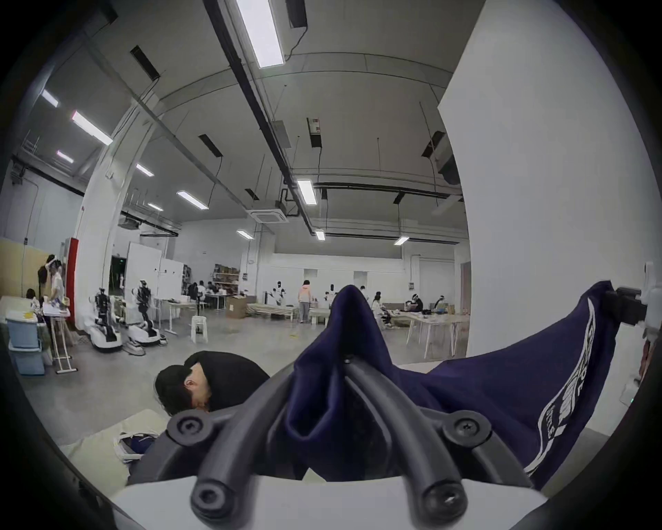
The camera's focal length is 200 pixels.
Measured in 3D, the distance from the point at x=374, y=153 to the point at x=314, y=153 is 1.82 meters.
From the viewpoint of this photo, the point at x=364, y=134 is 4.48 meters away.
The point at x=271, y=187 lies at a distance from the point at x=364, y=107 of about 5.00 meters.
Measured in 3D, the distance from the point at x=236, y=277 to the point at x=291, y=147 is 6.15 meters.
